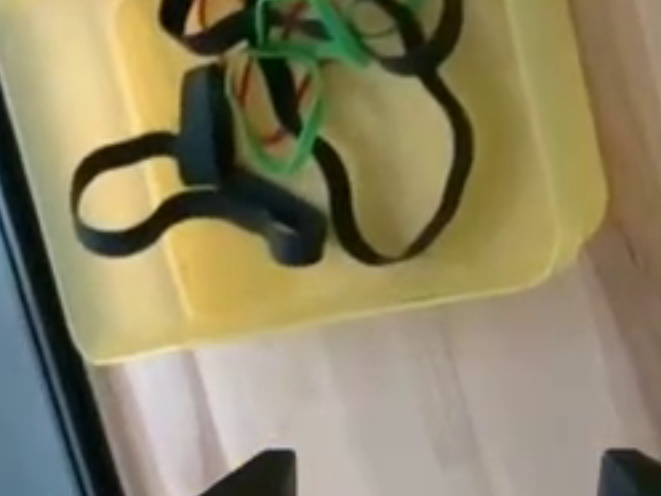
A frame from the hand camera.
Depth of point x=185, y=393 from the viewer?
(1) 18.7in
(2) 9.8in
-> 1
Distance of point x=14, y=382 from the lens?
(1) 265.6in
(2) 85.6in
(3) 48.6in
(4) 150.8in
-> 2
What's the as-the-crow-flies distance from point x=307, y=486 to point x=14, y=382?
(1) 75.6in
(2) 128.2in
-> 1
